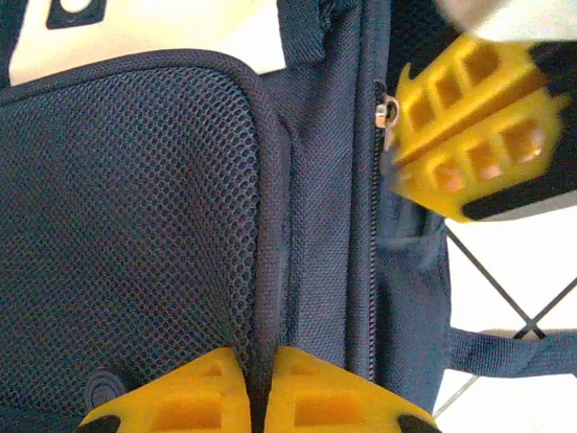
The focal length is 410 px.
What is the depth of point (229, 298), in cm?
8.1
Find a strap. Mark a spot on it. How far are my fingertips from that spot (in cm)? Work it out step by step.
Where the fingertips would meet: pixel (246, 370), depth ≈ 9.4 cm
Strap: pixel (478, 354), depth ≈ 23.2 cm
Ahead = object depth - fingertip depth = 23.2 - 9.4 = 13.8 cm
Right of the fingertips ≈ 13.3 cm
Down from the fingertips ≈ 4.2 cm
Straight-line distance = √(ahead² + right² + down²) = √(13.8² + 13.3² + 4.2²) = 19.6 cm
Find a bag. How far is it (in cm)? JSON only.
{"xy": [134, 206], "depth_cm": 9.8}
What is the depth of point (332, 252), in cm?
11.6
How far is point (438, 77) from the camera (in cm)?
12.2
